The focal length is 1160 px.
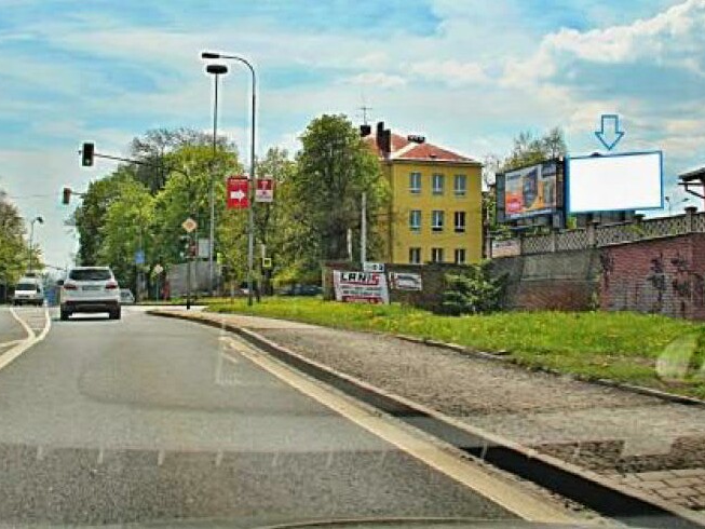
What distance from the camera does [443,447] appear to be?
1001 centimetres

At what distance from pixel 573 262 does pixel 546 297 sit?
6.19 ft

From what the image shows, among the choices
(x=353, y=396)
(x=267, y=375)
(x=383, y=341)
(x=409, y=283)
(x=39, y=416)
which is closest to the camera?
(x=39, y=416)

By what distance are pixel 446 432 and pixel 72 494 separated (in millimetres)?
3921

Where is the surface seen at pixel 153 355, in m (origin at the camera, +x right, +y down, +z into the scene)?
(-3.32, 1.52, 19.32)

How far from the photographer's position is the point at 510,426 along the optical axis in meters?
10.4

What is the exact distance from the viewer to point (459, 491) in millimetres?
7984

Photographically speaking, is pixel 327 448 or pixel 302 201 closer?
pixel 327 448

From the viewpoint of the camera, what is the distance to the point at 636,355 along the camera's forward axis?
16.5 m

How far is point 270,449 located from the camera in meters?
9.69

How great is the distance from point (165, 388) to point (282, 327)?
41.0ft

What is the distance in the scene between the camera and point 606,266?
31.7 metres

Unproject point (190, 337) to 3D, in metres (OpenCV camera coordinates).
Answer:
(-3.47, 1.56, 24.75)

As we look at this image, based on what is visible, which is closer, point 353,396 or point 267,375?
point 353,396

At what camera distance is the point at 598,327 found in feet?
69.2

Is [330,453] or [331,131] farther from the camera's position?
[331,131]

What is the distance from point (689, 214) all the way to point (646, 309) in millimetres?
7631

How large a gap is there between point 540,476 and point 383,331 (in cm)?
1580

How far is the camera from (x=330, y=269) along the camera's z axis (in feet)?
141

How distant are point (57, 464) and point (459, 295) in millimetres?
33675

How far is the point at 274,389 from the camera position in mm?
14438

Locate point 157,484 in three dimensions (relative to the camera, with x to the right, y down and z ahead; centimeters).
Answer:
(-137, 154, 809)

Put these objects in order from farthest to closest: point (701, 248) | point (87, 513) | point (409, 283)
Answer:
point (409, 283)
point (701, 248)
point (87, 513)
